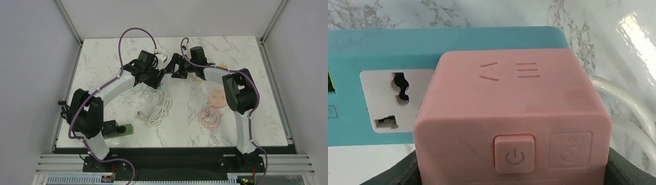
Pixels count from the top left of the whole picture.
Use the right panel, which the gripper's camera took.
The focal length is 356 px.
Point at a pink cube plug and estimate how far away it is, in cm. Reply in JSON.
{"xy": [512, 155], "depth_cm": 10.5}
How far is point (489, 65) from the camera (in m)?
0.135
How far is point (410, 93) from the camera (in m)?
0.159
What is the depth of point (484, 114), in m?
0.102
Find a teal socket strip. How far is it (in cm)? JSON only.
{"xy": [333, 87], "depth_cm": 15.4}
